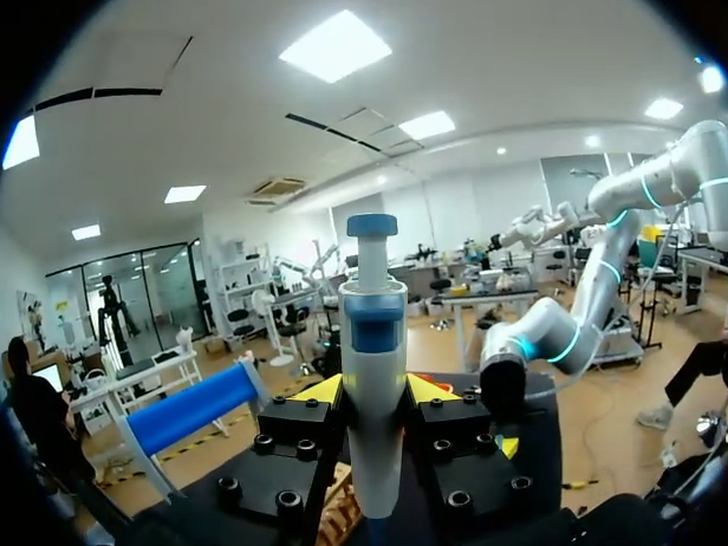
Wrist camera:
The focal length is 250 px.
Is pixel column 187, row 420 more in the foreground than pixel column 297, row 339?
A: Yes
B: No
=> A
How far is pixel column 222, row 460 from where the picture was taken?
A: 0.6 metres
B: 1.2 metres
C: 0.8 metres
=> B
Depth of pixel column 364, row 118 from the viewer?
A: 4.3 metres
B: 2.4 metres
=> B
Pick the farther one: pixel column 331, row 495 or pixel column 164, row 228.
A: pixel column 331, row 495
B: pixel column 164, row 228
=> B
